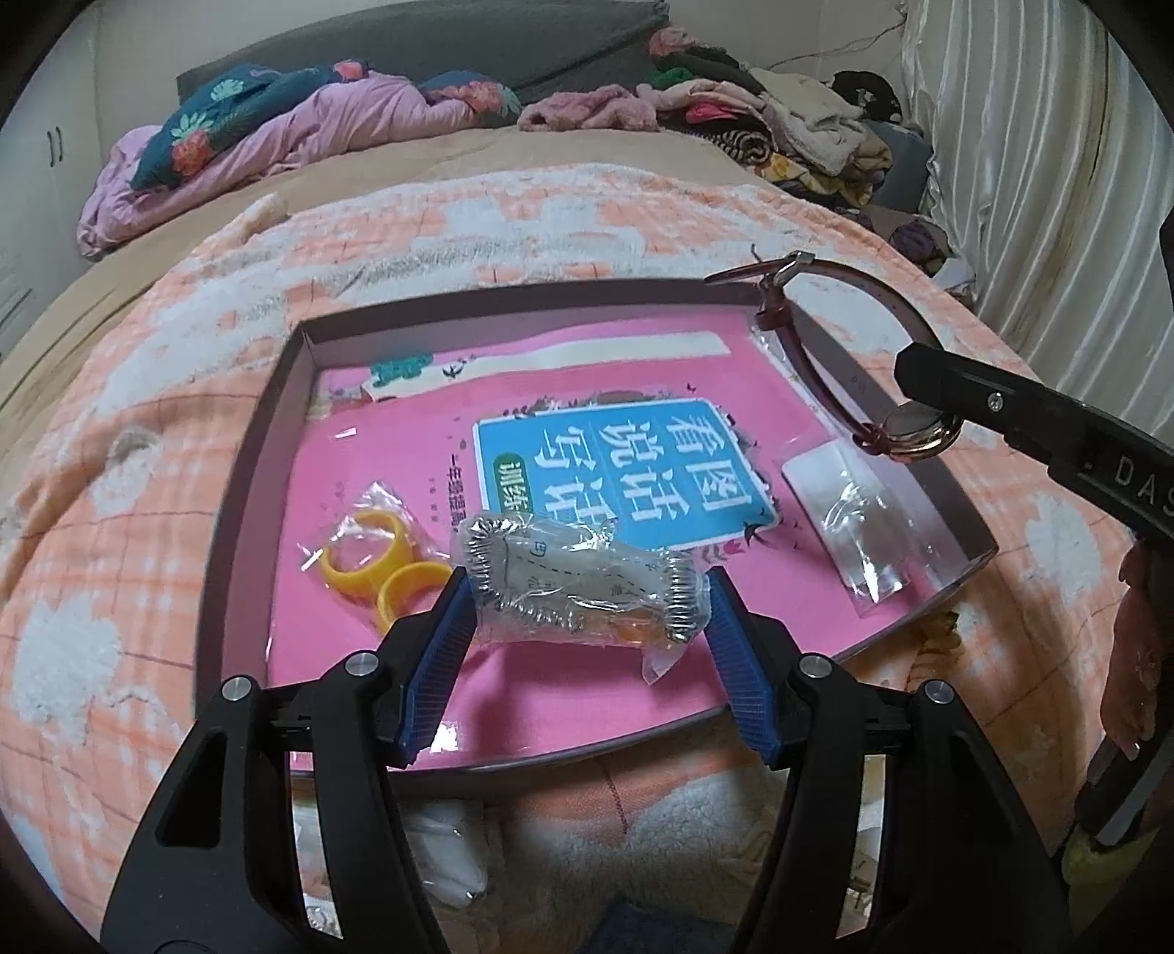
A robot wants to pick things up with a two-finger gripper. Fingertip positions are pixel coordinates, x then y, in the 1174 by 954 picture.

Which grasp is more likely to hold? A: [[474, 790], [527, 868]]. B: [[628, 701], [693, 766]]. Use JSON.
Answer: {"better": "B", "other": "finger_hits_object"}

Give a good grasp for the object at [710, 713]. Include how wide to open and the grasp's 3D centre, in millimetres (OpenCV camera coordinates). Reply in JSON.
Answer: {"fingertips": [[555, 721], [576, 801]], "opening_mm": 26, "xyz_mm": [-6, 86, 112]}

